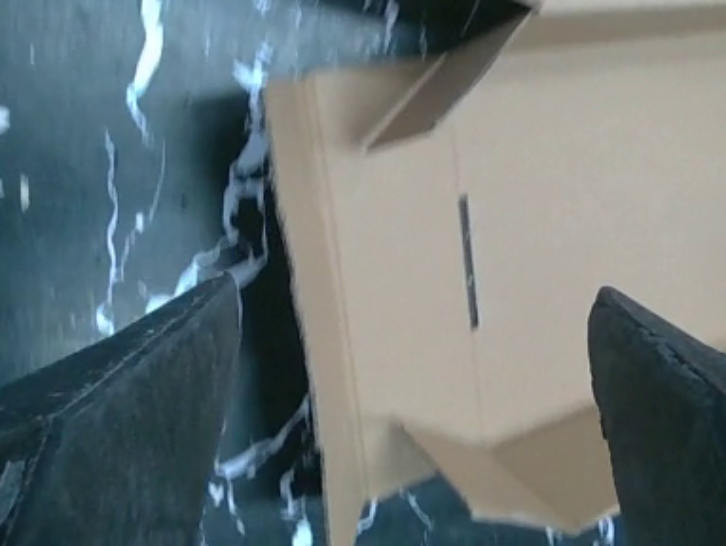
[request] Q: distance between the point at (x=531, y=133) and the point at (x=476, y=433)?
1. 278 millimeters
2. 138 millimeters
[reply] 2
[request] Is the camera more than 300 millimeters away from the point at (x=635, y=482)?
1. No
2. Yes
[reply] 1
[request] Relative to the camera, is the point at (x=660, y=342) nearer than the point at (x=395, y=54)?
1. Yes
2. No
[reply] 1
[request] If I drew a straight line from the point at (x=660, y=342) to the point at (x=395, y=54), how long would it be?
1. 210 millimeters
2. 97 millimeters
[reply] 1
